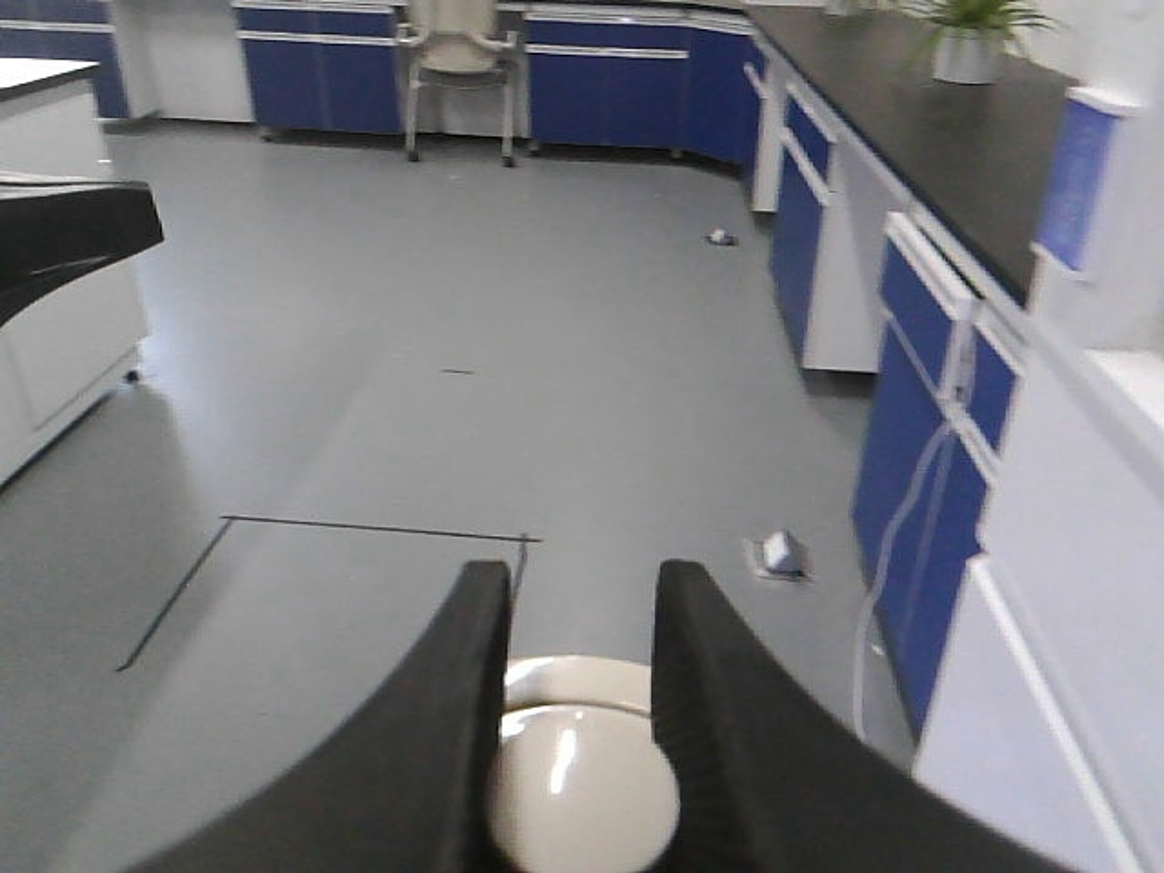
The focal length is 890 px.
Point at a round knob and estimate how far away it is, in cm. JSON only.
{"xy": [584, 797], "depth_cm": 7.9}
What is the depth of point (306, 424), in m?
2.12
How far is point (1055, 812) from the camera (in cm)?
60.2
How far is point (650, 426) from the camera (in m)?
2.15
